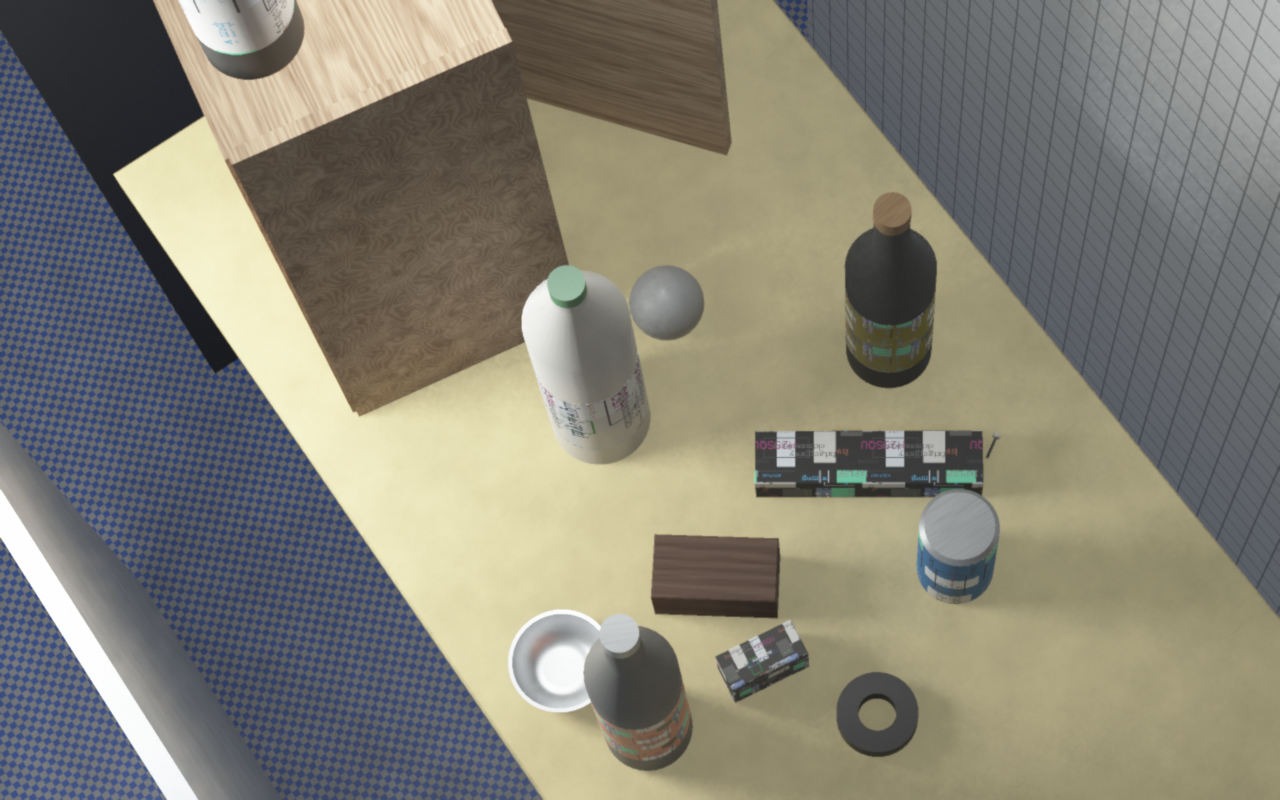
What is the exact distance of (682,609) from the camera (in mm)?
2349

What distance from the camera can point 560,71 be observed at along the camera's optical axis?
246.5 centimetres

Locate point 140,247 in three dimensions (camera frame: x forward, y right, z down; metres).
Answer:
(3.132, -0.570, -0.174)

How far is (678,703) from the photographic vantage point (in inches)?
86.35

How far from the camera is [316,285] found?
218.4 centimetres

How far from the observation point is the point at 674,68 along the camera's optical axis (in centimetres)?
237.7

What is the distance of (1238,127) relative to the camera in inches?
90.65

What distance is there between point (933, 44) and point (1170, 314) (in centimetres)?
39.2

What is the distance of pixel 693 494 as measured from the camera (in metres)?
2.404

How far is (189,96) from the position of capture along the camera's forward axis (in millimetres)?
2934

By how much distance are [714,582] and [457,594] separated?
0.764 feet

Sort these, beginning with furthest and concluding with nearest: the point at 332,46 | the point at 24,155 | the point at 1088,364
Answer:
1. the point at 24,155
2. the point at 1088,364
3. the point at 332,46

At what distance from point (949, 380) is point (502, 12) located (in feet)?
1.666

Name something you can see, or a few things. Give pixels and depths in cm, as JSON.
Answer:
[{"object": "block", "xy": [715, 576], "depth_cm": 232.1}, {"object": "can", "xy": [957, 546], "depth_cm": 224.3}]

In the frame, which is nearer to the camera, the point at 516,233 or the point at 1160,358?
the point at 516,233

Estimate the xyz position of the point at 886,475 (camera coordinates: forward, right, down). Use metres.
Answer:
(2.356, 0.211, 0.065)

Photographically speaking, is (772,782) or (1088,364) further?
(1088,364)

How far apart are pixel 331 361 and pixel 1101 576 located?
0.682 metres
